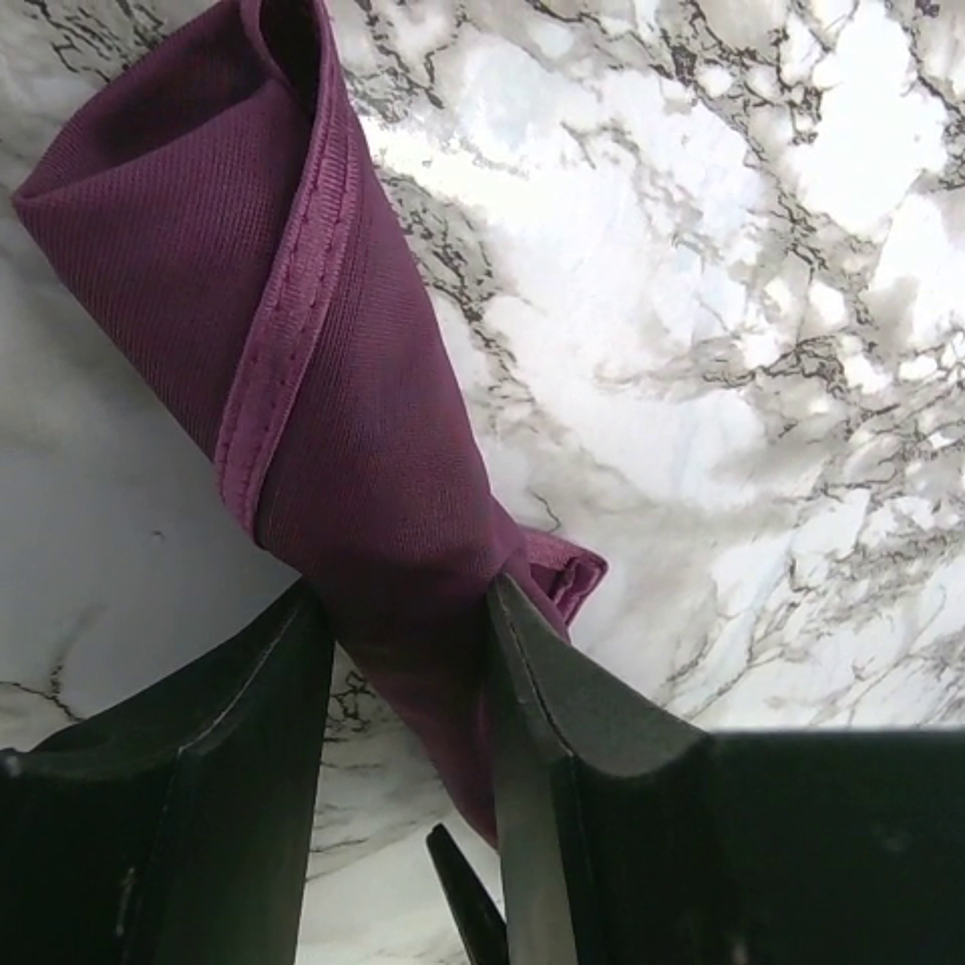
(1) In this wrist-cam shot, is the napkin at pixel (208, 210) right of the fingers? Return JSON.
Solution: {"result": false}
